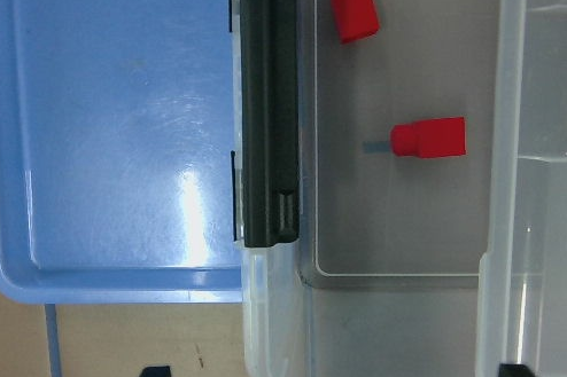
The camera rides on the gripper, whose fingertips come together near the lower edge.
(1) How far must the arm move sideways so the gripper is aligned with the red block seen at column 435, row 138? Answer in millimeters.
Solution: right by 100 mm
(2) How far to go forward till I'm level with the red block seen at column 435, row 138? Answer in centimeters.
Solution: about 27.7 cm
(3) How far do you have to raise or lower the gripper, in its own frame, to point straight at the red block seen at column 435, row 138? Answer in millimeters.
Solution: up by 63 mm
